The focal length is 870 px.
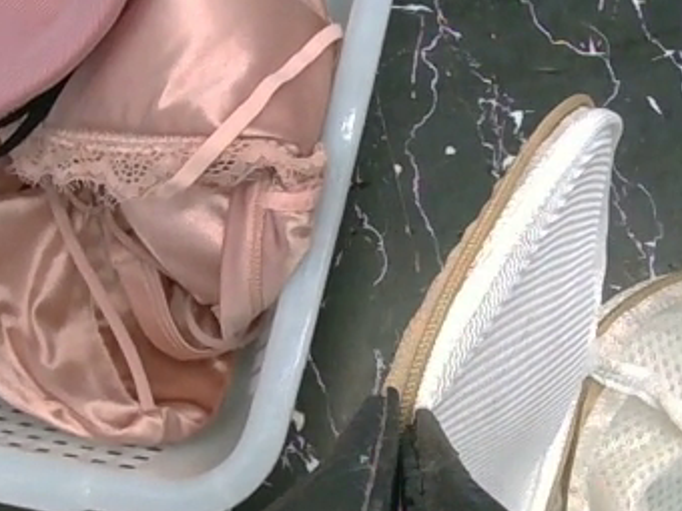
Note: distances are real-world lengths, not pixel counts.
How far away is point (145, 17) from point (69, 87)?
39 mm

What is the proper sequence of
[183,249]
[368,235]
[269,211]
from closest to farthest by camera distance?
[269,211] → [183,249] → [368,235]

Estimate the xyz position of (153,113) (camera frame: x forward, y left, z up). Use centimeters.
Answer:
(29.8, 6.1, 4.7)

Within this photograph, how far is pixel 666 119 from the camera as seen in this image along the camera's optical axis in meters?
0.41

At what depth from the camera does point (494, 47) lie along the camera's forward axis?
430 mm

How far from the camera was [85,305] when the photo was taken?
0.37m

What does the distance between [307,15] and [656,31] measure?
19.5cm

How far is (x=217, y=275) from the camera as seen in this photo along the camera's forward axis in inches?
12.55

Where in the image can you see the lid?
(520, 295)

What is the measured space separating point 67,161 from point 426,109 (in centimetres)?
18.1

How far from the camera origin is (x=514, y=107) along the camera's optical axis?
1.384 feet

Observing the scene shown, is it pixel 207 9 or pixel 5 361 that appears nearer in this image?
pixel 207 9

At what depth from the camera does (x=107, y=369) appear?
35.4 cm

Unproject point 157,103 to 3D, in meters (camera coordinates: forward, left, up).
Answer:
(0.298, 0.060, 0.050)

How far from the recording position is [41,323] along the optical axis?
1.176 ft

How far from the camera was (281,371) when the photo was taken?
29.5 centimetres

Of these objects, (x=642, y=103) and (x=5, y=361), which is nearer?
(x=5, y=361)

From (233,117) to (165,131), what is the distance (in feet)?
0.08
